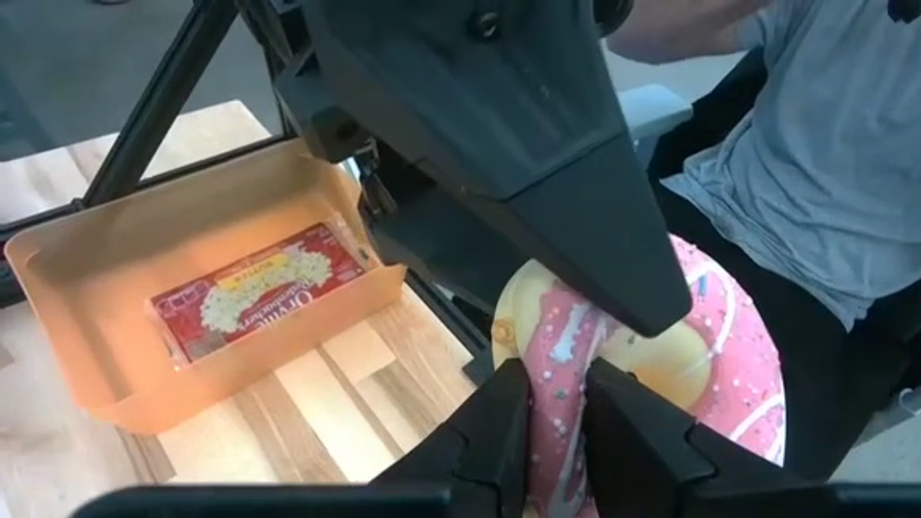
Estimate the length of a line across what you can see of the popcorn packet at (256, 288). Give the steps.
True size ≈ 16.2 cm
Opposite edges: (169, 332), (343, 245)
Size in the image = √((343 − 169)² + (332 − 245)²) = 195 px
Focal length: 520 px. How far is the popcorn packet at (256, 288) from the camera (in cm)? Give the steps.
Depth = focal length × true size / size in the image = 520 × 16.2 / 195 = 43.2 cm
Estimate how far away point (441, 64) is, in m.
0.087
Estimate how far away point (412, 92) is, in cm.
8.3
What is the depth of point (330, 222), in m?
0.517
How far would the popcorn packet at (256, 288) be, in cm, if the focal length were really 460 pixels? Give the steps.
Depth = focal length × true size / size in the image = 460 × 16.2 / 195 = 38.2 cm
